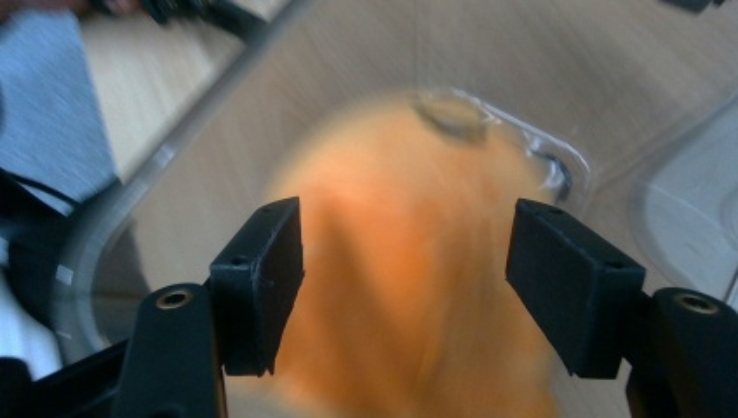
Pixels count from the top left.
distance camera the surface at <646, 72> 10.2 in
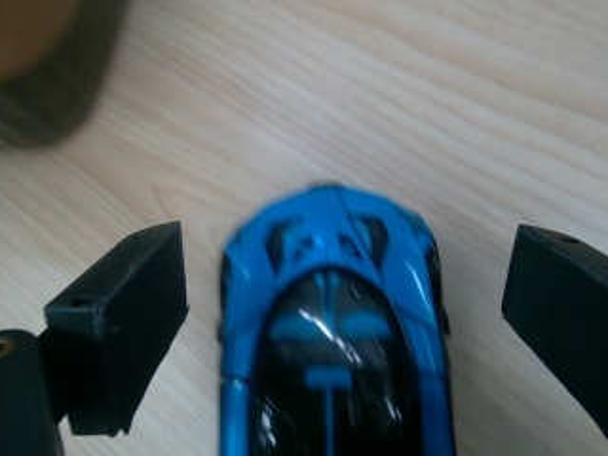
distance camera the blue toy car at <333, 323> 4.4 in
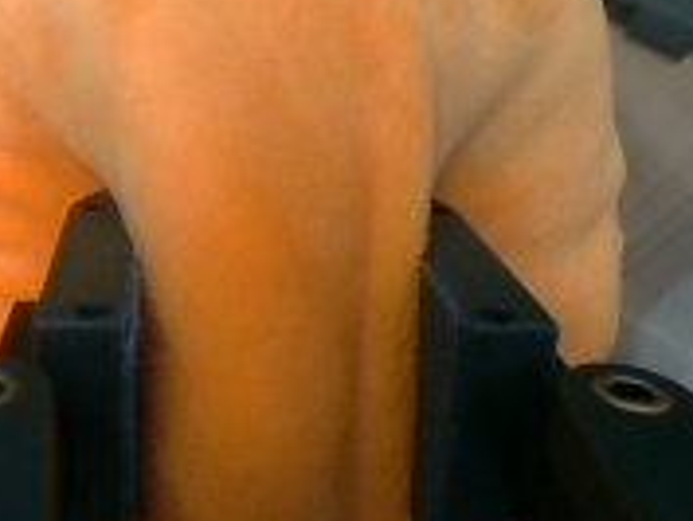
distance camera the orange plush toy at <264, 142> 3.3 in
